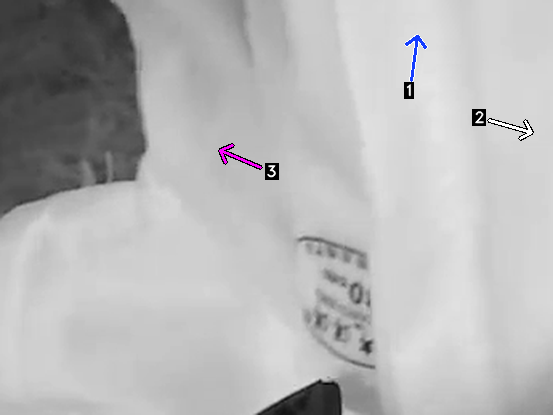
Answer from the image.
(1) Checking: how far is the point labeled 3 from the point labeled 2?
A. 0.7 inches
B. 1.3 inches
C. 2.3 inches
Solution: C
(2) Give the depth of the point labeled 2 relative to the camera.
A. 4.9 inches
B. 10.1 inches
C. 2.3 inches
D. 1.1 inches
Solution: A
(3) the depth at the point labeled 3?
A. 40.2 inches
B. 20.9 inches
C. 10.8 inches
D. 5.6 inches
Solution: D
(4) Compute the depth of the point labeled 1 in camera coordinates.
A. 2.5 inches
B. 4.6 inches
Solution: B
